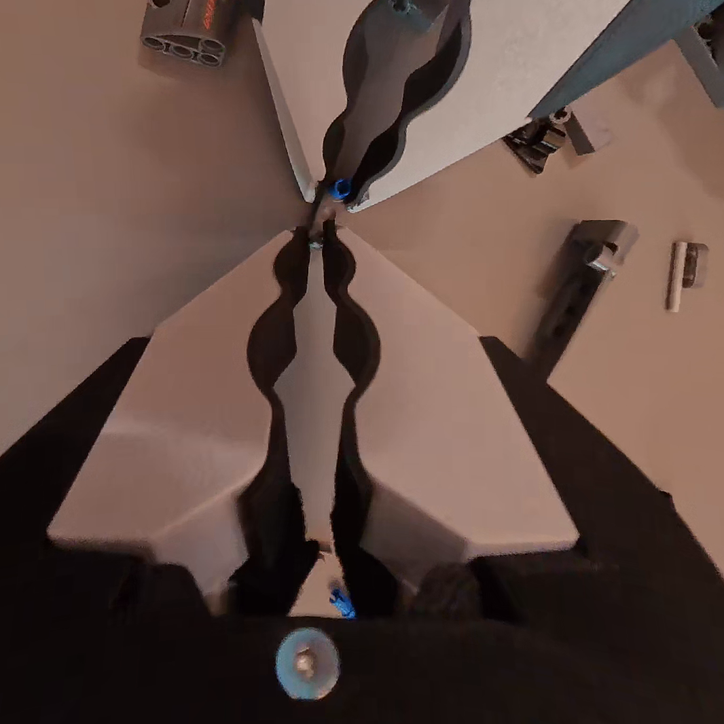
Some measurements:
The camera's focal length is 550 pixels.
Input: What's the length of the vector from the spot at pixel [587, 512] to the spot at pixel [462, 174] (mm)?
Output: 128 mm
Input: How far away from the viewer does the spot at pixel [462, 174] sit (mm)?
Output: 173 mm
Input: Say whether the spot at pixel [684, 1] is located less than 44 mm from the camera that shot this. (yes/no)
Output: No
